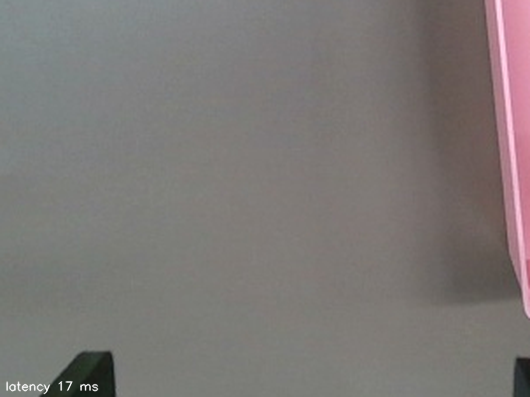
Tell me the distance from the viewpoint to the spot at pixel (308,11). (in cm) 55.8 centimeters.
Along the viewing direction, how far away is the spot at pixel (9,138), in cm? 62.4 centimeters.
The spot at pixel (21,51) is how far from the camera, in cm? 60.2 centimeters.
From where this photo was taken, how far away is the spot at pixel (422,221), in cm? 59.4 centimeters.
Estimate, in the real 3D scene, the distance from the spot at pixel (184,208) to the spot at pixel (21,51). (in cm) 19.3 centimeters.
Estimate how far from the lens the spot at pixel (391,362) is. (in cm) 63.4 centimeters.
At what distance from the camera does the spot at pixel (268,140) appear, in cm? 59.4 centimeters.
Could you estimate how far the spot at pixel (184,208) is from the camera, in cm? 62.0 centimeters.
